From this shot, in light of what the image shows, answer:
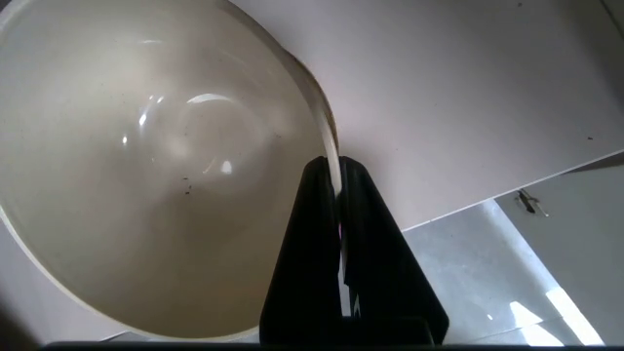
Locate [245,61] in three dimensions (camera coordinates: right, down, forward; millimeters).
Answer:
(-34, -59, 165)

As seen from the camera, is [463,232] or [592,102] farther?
[463,232]

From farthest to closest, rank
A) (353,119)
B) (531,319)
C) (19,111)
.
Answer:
1. (531,319)
2. (353,119)
3. (19,111)

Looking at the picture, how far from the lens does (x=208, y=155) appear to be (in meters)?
0.196

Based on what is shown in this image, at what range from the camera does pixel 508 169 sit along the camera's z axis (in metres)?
0.180

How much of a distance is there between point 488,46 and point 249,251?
7.37 inches

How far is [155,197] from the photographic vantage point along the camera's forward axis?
196 mm

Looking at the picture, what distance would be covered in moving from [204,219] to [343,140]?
102 mm

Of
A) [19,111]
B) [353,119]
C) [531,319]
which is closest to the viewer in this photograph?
[19,111]

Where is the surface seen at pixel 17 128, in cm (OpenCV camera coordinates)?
(-14.0, -2.3, 15.1)

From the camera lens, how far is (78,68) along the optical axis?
0.156 metres

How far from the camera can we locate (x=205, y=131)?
0.634 ft

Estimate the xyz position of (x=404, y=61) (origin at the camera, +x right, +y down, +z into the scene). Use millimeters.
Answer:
(59, -73, 205)

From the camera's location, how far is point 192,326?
15.7cm

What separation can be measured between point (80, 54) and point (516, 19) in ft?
0.781

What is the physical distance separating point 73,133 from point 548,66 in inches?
10.42

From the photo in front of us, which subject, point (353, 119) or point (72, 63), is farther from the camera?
point (353, 119)

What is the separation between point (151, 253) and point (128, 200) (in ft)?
0.115

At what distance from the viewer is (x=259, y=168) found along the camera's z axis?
18.9 centimetres

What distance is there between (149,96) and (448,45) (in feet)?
0.598

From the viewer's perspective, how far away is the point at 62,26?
0.140 meters

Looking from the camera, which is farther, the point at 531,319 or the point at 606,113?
the point at 531,319

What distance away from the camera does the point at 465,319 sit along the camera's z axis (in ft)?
1.855
